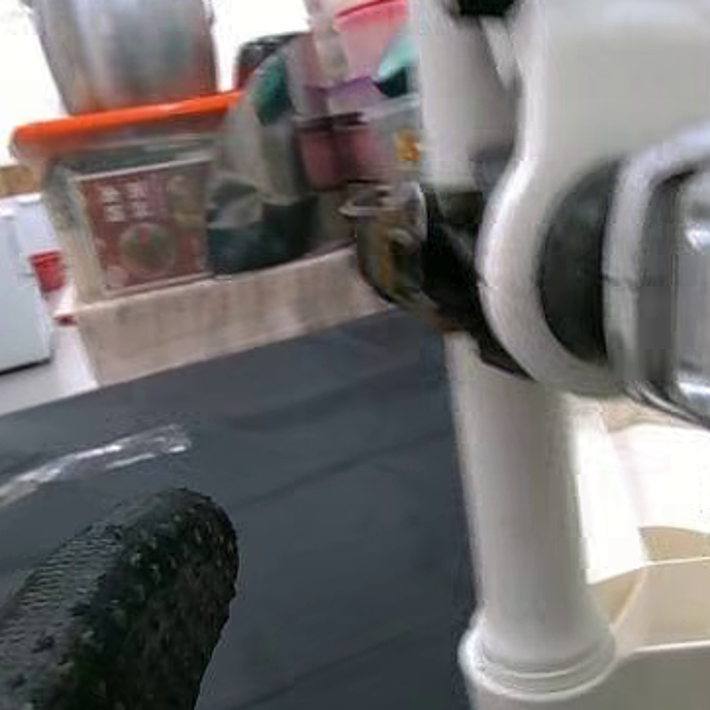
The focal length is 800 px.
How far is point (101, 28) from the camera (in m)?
1.17
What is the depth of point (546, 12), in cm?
15.9
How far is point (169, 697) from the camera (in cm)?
7.9
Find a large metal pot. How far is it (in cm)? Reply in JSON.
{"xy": [126, 36], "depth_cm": 118.3}
